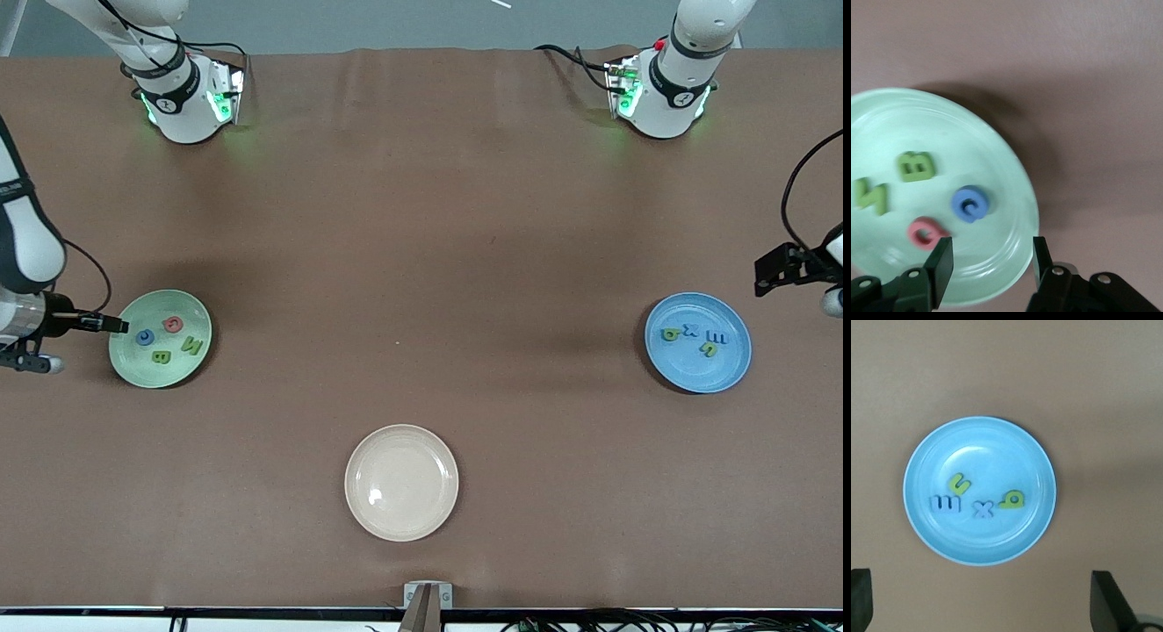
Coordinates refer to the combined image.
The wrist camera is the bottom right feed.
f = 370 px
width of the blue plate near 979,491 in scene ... 8 inches
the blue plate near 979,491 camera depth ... 20 inches
